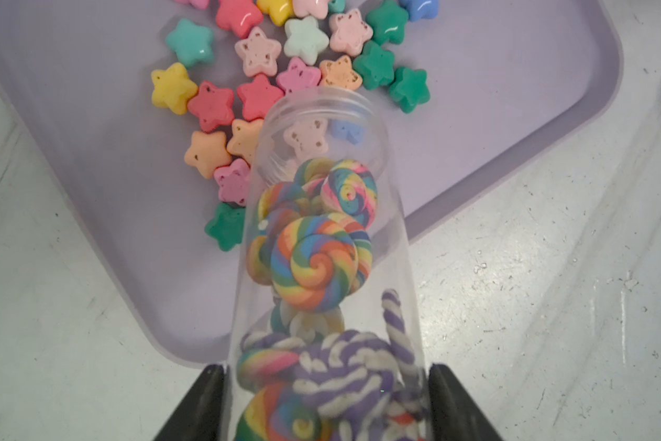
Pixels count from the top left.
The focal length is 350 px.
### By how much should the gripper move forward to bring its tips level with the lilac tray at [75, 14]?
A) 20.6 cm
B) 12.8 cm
B) 12.8 cm

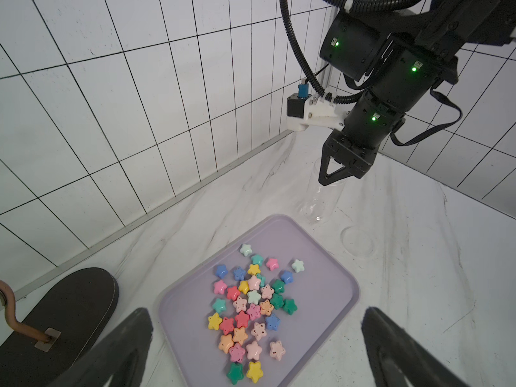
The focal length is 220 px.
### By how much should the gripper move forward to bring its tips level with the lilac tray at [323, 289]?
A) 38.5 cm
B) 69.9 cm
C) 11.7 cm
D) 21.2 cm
D) 21.2 cm

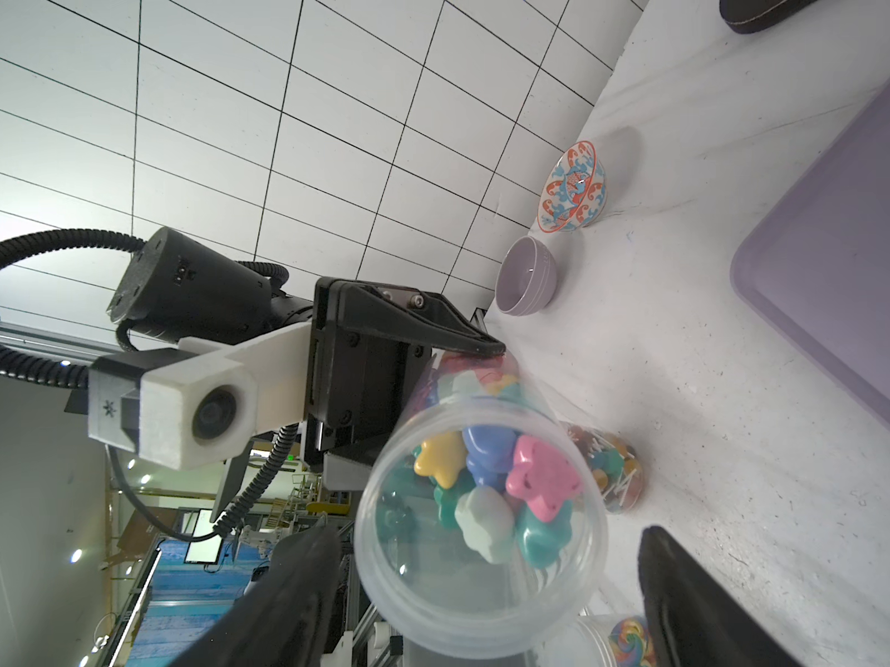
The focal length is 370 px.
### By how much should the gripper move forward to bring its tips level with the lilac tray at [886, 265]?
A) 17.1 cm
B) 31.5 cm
A) 17.1 cm

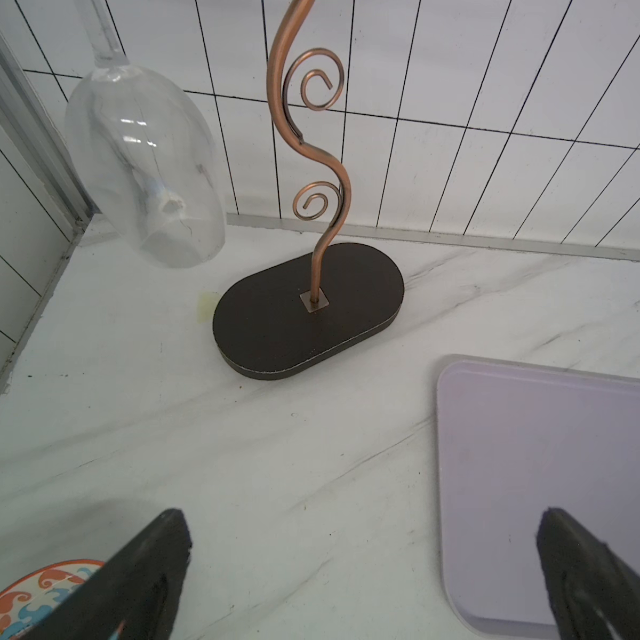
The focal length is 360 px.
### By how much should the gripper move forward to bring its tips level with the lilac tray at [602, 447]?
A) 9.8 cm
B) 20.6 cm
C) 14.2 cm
B) 20.6 cm

